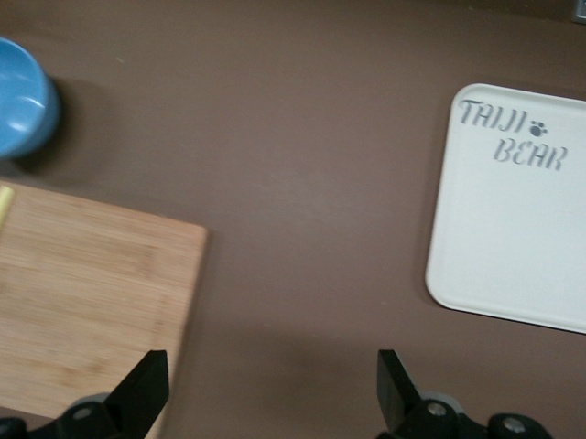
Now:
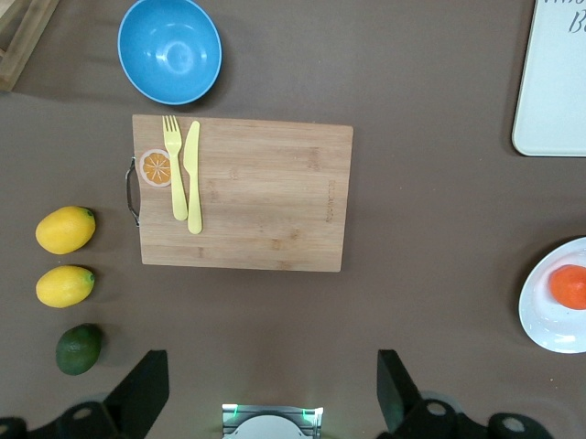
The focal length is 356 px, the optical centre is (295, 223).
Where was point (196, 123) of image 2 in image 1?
[8, 189]
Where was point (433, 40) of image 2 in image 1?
[325, 143]
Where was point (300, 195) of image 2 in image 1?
[118, 308]
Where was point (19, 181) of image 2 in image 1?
out of view
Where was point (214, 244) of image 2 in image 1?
out of view
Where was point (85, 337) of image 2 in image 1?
out of view
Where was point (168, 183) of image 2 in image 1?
out of view
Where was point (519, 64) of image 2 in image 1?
[434, 188]
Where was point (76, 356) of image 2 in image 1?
out of view
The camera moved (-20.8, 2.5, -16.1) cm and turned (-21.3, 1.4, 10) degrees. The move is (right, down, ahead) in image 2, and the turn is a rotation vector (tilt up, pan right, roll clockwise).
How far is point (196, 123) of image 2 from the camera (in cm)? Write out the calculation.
Same point in image 1: (8, 189)
Lens distortion: small
Without the rotation = (8, 189) rotated by (21.3, -1.4, -10) degrees = (-46, 102)
Parallax in x = -46 - 196 = -242 px
Pixels from centre = -46 - 295 = -341 px
Depth = (focal length * move right - pixels from centre * move ahead) / parallax = (356 * (-20.8) - (-341) * (-16.1)) / (-242) = (-7404.8 - 5490.1) / (-242) = -12894.9 / (-242) = 53.3 cm
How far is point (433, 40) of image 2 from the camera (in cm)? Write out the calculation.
Same point in image 1: (325, 143)
Lens distortion: small
Without the rotation = (325, 143) rotated by (21.3, -1.4, -10) degrees = (291, -20)
Parallax in x = 291 - 433 = -142 px
Pixels from centre = 291 - 295 = -4 px
Depth = (focal length * move right - pixels from centre * move ahead) / parallax = (356 * (-20.8) - (-4) * (-16.1)) / (-142) = (-7404.8 - 64.4) / (-142) = -7469.2 / (-142) = 52.6 cm
